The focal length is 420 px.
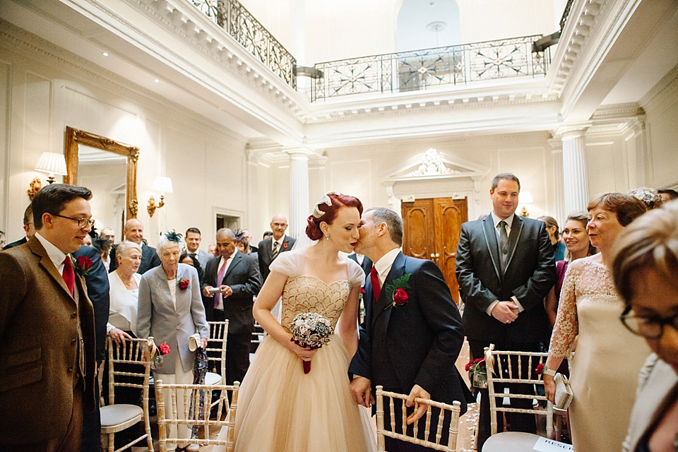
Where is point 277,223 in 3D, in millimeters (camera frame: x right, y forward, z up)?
(-807, 5516, 32)

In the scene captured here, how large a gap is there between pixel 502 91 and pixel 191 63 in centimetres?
588

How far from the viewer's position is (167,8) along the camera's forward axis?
5.23 metres

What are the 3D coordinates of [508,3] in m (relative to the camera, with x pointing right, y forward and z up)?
(4.08, 10.14, 5.35)

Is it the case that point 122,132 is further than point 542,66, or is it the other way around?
point 542,66

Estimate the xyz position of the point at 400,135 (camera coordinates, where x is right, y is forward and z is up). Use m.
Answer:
(1.35, 9.19, 1.98)

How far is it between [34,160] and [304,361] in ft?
17.2

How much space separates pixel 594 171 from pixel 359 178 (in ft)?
18.2

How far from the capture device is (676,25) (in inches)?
222

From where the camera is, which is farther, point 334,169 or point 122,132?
point 334,169

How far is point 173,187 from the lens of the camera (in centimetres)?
805

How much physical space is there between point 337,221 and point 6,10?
16.8ft

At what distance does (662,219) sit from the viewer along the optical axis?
2.17ft

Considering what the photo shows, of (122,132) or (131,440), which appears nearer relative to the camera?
(131,440)

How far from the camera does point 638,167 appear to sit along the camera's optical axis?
354 inches

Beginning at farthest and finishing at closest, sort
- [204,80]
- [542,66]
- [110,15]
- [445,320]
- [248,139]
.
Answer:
[248,139] → [542,66] → [204,80] → [110,15] → [445,320]

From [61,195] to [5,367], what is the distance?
0.75 metres

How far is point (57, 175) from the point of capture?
18.6 ft

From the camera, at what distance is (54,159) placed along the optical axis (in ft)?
17.4

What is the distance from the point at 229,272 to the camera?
448 cm

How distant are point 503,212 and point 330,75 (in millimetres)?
8445

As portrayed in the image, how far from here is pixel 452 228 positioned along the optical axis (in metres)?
10.6

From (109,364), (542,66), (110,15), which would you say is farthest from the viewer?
(542,66)
